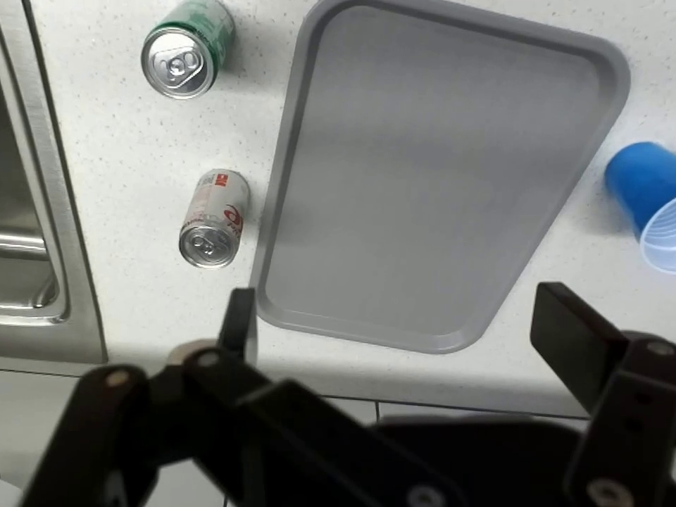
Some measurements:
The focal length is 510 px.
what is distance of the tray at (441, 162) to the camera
537 millimetres

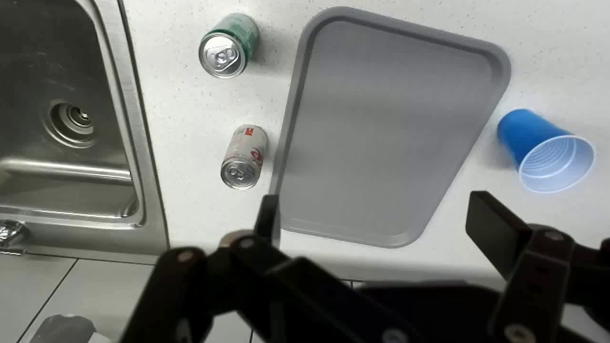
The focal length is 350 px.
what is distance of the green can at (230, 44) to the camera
393 millimetres

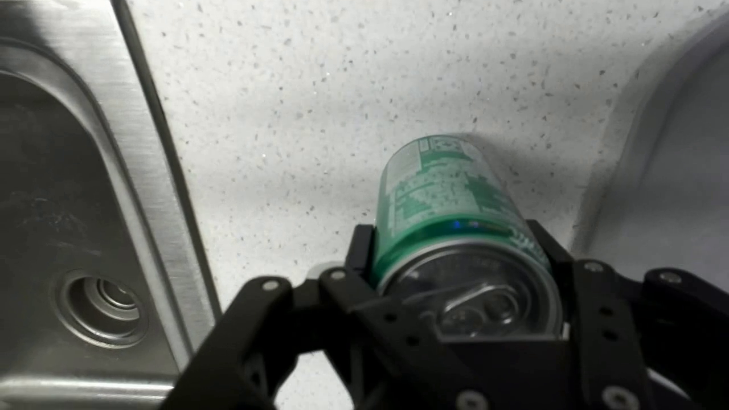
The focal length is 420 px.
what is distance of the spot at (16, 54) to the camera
221 millimetres

